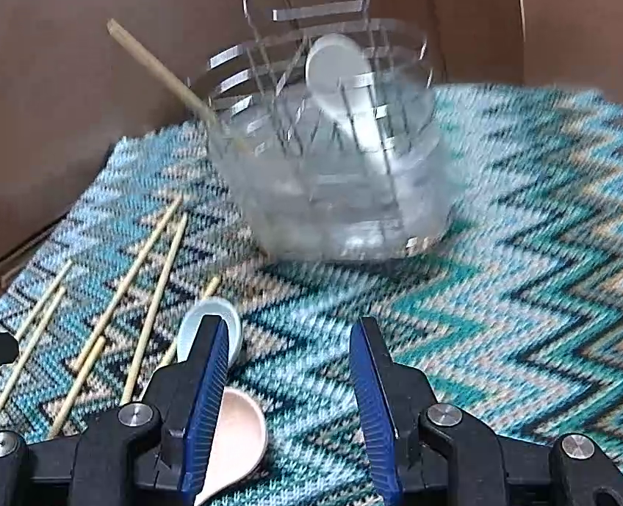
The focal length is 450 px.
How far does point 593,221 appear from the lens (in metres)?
0.27

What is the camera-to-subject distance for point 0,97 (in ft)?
1.41

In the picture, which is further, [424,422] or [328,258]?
[328,258]

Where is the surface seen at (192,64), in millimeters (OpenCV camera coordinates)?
(-159, -251, 556)

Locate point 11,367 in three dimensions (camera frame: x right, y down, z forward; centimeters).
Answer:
(-25.4, 10.4, 31.8)

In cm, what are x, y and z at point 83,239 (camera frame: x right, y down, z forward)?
(-23.2, -1.1, 42.2)

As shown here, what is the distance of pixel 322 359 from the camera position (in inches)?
10.19

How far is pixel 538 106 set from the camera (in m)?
0.37

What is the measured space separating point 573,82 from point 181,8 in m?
0.88

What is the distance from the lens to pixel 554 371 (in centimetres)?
20.9

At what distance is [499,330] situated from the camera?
237mm

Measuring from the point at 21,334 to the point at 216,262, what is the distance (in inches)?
7.74

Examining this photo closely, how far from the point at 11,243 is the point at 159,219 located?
29.9cm

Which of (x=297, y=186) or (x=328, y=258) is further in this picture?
(x=328, y=258)

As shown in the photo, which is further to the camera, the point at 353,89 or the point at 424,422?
the point at 353,89

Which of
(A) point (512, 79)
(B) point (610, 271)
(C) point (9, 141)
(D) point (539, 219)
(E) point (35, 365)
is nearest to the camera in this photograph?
(B) point (610, 271)

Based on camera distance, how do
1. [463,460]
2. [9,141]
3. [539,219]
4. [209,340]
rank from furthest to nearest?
[9,141] > [539,219] > [209,340] > [463,460]

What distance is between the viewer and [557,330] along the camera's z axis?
22.4cm

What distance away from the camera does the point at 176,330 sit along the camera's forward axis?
304 mm

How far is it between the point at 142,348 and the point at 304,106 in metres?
0.19

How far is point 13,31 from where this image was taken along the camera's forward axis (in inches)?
15.76

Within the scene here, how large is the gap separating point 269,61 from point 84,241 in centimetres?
37.7

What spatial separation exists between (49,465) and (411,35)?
2.723ft
